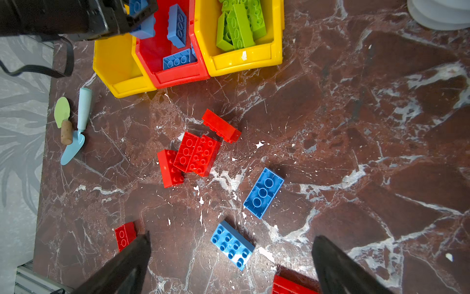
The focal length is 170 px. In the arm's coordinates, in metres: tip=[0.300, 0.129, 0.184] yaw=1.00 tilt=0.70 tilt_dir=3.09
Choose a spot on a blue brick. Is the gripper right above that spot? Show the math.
Blue brick: at (265, 190)
Spot straight below the gripper: (271, 200)
Error right in the picture: about -0.011 m
Error up in the picture: about 0.011 m
Picture right, in the arm's axes = (cos(yaw), sin(yaw)) = (cos(1.00), sin(1.00)) = (0.540, 0.841)
Picture up, in the arm's axes = (-sin(yaw), cos(yaw)) = (-0.841, 0.540)
Move = error right * picture right + error up * picture up = -0.011 * (0.540, 0.841) + 0.011 * (-0.841, 0.540) = (-0.015, -0.003) m
Goal = tip + move = (0.300, 0.129) + (-0.015, -0.003) = (0.285, 0.126) m
Length of the move = sqrt((-0.015)^2 + (-0.003)^2) = 0.015 m
Lined up (within 0.02 m)? 0.015 < 0.02, so yes
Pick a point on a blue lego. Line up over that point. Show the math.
Blue lego: at (227, 239)
Spot straight below the gripper: (271, 200)
Error right in the picture: about -0.069 m
Error up in the picture: about -0.061 m
Picture right, in the arm's axes = (cos(yaw), sin(yaw)) = (cos(1.00), sin(1.00)) = (0.540, 0.841)
Picture up, in the arm's axes = (-sin(yaw), cos(yaw)) = (-0.841, 0.540)
Move = error right * picture right + error up * picture up = -0.069 * (0.540, 0.841) + (-0.061) * (-0.841, 0.540) = (0.014, -0.091) m
Goal = tip + move = (0.300, 0.129) + (0.014, -0.091) = (0.314, 0.038) m
Length of the move = sqrt(0.014^2 + (-0.091)^2) = 0.092 m
Already lined up (within 0.02 m)? 0.092 >= 0.02, so no
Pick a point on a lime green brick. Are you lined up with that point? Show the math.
Lime green brick: at (222, 44)
Spot straight below the gripper: (271, 200)
Error right in the picture: about -0.074 m
Error up in the picture: about 0.237 m
Picture right, in the arm's axes = (cos(yaw), sin(yaw)) = (cos(1.00), sin(1.00)) = (0.540, 0.841)
Picture up, in the arm's axes = (-sin(yaw), cos(yaw)) = (-0.841, 0.540)
Move = error right * picture right + error up * picture up = -0.074 * (0.540, 0.841) + 0.237 * (-0.841, 0.540) = (-0.239, 0.066) m
Goal = tip + move = (0.300, 0.129) + (-0.239, 0.066) = (0.061, 0.195) m
Length of the move = sqrt((-0.239)^2 + 0.066^2) = 0.248 m
Lined up (within 0.02 m)? 0.248 >= 0.02, so no
